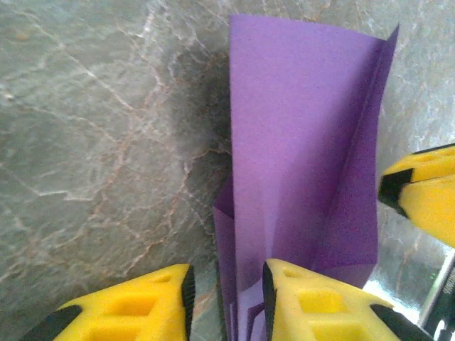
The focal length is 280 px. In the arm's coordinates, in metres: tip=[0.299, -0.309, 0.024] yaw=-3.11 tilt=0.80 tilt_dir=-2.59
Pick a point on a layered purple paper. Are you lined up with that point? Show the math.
Layered purple paper: at (301, 129)
Where the gripper would land if lowered straight down: (209, 265)
Gap right in the picture ≈ 0.035 m
Gap up in the picture ≈ 0.049 m
Picture right, in the arm's axes = (cos(yaw), sin(yaw)) = (cos(-3.11), sin(-3.11)) = (-1.000, -0.032)
Picture up, in the arm's axes = (-sin(yaw), cos(yaw)) = (0.032, -1.000)
Move = gap right × picture right + gap up × picture up = 0.035 × (-1.000, -0.032) + 0.049 × (0.032, -1.000) = (-0.033, -0.050) m
Goal = tip + move = (0.299, -0.309) + (-0.033, -0.050) = (0.266, -0.359) m
Length of the move = √((-0.033)² + (-0.050)²) = 0.060 m
Lined up (within 0.02 m)? 0.060 ≥ 0.02, so no
